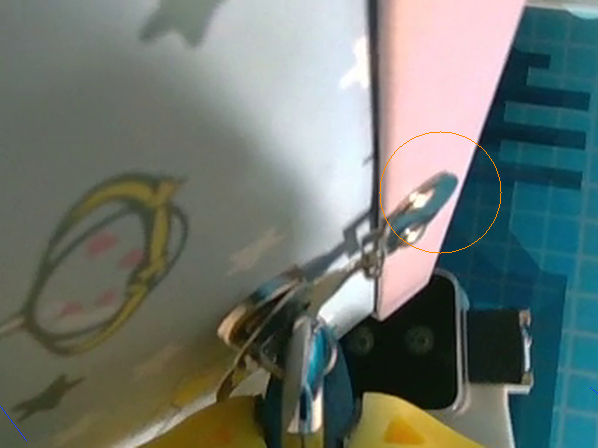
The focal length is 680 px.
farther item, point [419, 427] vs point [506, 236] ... point [506, 236]
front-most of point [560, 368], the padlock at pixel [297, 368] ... padlock at pixel [297, 368]
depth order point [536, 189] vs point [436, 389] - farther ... point [536, 189]
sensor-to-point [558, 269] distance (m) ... 0.684
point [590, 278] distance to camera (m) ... 0.678
